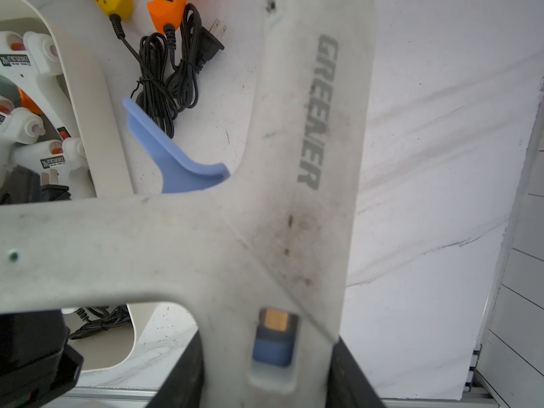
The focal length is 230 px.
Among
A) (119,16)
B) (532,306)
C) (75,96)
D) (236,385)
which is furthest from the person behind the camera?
(532,306)

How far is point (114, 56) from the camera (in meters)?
0.26

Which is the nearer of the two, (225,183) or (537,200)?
(225,183)

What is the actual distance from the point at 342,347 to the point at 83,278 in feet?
0.28

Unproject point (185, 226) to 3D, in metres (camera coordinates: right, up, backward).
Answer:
(-0.028, -0.007, -0.073)

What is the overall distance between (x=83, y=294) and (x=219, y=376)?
0.156ft

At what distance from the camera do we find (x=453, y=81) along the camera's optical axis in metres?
0.28

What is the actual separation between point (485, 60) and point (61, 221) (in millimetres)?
416

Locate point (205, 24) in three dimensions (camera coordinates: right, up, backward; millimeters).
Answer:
(-77, 192, -261)

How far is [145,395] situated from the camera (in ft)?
1.17

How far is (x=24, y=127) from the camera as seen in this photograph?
0.720ft

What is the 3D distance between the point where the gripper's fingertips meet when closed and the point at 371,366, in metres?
0.36

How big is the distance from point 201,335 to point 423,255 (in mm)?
345

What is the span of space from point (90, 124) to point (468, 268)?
49.9 cm

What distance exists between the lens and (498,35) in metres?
0.27

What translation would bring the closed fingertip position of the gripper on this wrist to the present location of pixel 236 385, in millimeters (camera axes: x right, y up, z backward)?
(-9, 1, 29)

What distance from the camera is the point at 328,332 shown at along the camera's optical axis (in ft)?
0.24

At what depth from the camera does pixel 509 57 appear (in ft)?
0.91

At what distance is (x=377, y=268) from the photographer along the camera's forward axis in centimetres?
32.6

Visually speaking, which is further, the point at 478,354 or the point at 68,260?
the point at 478,354

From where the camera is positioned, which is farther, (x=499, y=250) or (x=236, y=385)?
(x=499, y=250)

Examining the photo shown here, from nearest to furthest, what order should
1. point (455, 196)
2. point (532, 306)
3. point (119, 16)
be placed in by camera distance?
point (119, 16) → point (455, 196) → point (532, 306)

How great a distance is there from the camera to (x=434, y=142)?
294 mm

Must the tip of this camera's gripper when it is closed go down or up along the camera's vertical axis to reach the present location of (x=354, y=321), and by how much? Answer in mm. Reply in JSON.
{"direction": "down", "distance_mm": 112}

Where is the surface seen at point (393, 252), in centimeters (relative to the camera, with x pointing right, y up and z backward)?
(16.9, -6.3, -32.2)

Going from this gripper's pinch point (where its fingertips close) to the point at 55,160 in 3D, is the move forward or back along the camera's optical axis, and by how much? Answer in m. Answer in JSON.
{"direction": "forward", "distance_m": 0.130}
